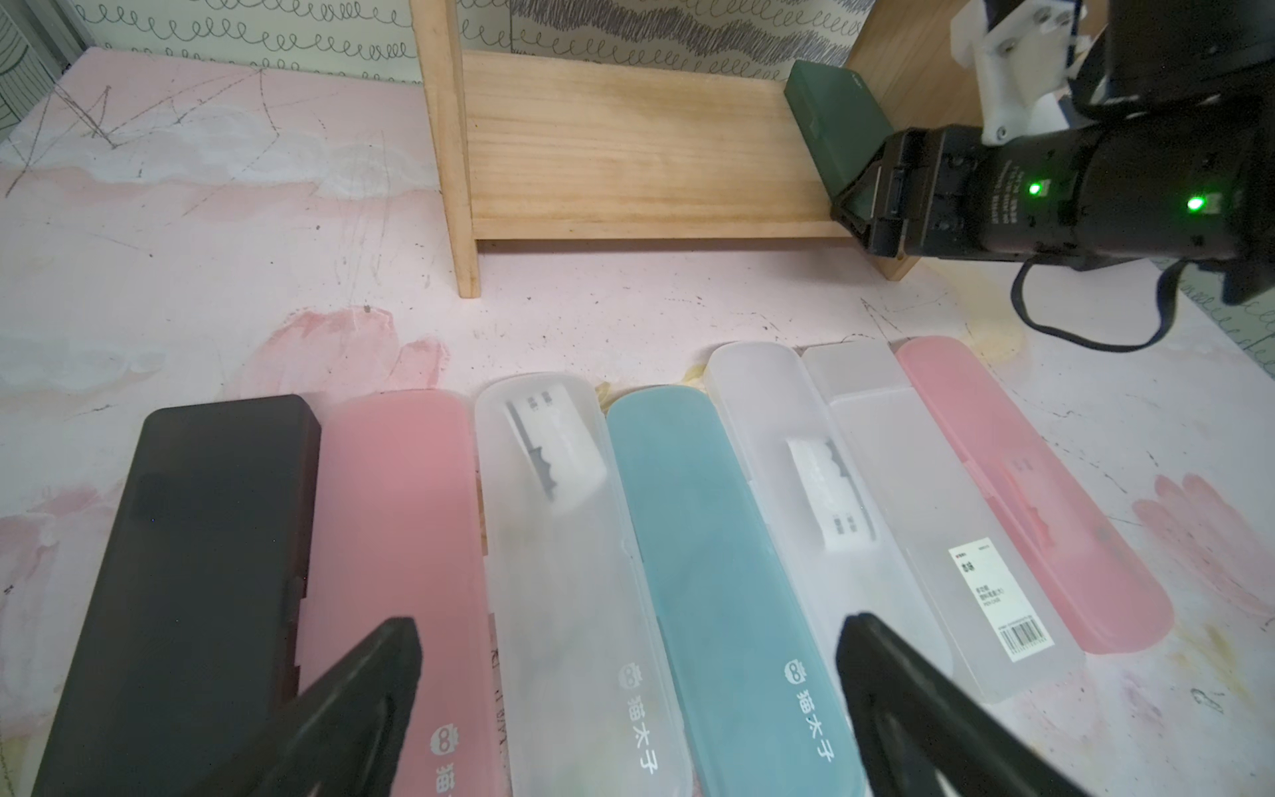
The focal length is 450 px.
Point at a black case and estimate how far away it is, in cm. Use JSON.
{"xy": [183, 673], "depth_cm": 17.5}
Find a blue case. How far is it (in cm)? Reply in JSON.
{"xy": [764, 712], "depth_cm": 20.8}
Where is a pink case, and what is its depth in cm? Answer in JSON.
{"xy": [1104, 590], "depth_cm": 27.9}
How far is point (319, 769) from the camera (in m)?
0.066
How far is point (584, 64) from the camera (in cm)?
39.3
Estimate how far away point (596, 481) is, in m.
0.255
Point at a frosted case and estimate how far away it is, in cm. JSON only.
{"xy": [586, 682], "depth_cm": 20.1}
